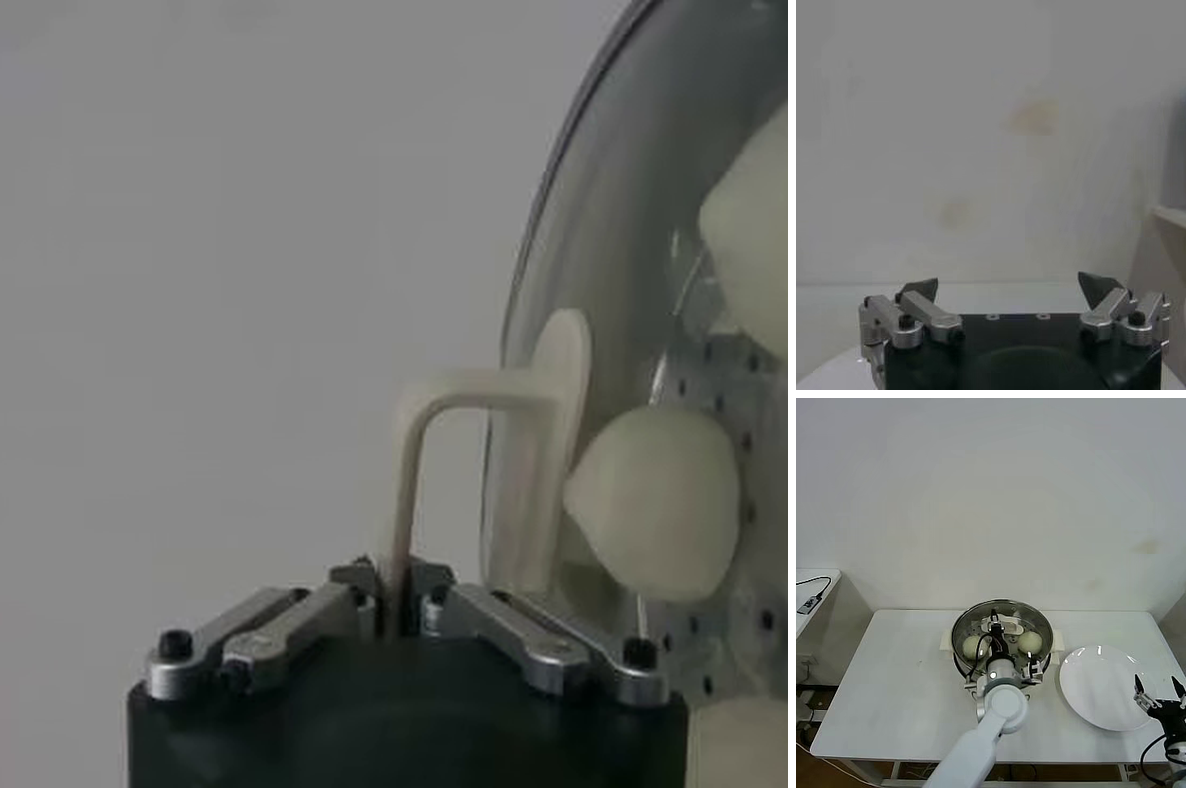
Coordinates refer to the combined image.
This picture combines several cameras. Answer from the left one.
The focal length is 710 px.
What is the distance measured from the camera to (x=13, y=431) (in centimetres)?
45.5

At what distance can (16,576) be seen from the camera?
1.568ft

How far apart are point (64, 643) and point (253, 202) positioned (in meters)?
0.339

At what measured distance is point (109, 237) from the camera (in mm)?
434

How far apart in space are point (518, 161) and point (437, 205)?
58mm

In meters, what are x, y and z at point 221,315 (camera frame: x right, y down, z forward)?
(-0.113, -0.051, 0.454)

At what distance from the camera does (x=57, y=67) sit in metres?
0.410

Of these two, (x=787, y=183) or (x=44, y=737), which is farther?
(x=44, y=737)

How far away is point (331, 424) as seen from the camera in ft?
1.572

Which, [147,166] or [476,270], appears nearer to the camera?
[147,166]

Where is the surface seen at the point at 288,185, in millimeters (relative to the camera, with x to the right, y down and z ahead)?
(-67, -131, 441)

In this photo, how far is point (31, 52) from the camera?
0.405m

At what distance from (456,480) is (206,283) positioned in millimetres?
219

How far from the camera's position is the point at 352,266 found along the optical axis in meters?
0.457

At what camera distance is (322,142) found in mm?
438

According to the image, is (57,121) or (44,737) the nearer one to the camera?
(57,121)

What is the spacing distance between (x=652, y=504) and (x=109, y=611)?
0.395 m
